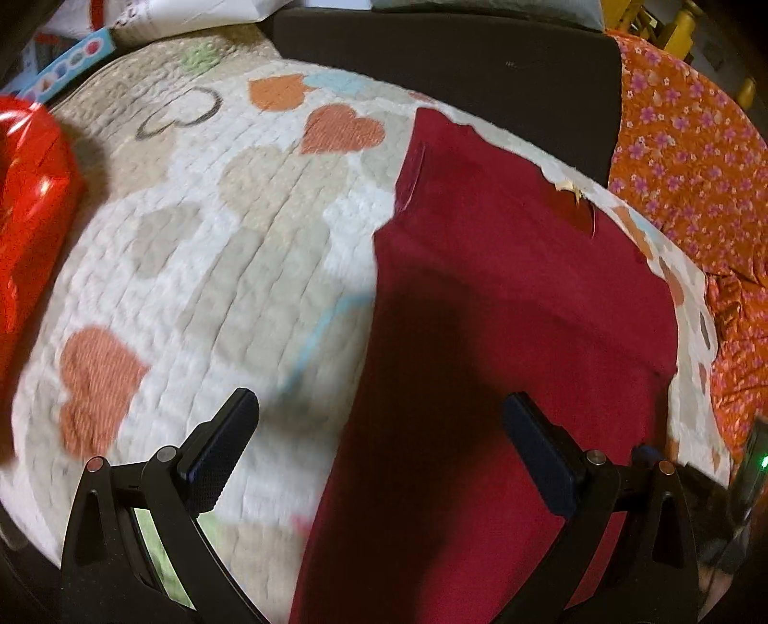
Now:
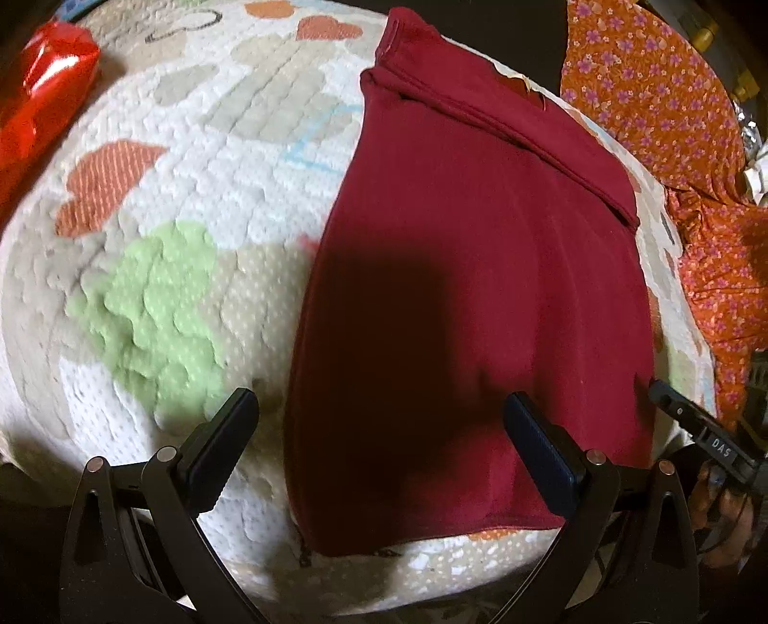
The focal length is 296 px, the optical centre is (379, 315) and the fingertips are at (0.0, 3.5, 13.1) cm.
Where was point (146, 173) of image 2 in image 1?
[133, 396]
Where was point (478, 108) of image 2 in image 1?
[517, 285]
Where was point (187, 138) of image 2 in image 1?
[168, 352]
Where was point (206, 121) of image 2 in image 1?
[185, 324]
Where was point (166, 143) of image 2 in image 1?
[147, 355]
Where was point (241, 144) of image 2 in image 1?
[226, 370]
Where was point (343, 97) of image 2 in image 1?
[349, 275]
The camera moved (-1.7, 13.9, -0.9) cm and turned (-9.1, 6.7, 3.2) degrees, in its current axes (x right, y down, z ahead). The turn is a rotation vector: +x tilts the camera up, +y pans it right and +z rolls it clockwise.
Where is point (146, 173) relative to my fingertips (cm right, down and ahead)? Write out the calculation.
In image 1: (133, 396)
Lens distortion: too large to triangulate
Depth ≈ 13.8 cm
Right of the camera ≈ -16.0 cm
Down from the camera ≈ -9.8 cm
Offset = (right, down, depth) − fingertips = (-16.0, -9.8, 13.8) − (0.0, 3.5, 13.1) = (-16.0, -13.3, 0.7) cm
Would closing now pinch that exact spot? no
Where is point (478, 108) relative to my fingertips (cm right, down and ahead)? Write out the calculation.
In image 1: (517, 285)
Lens distortion: too large to triangulate
Depth ≈ 22.2 cm
Right of the camera ≈ 9.6 cm
Down from the camera ≈ -20.0 cm
Offset = (right, down, depth) − fingertips = (9.6, -20.0, 22.2) − (0.0, 3.5, 13.1) = (9.6, -23.5, 9.1) cm
Would closing now pinch that exact spot? no
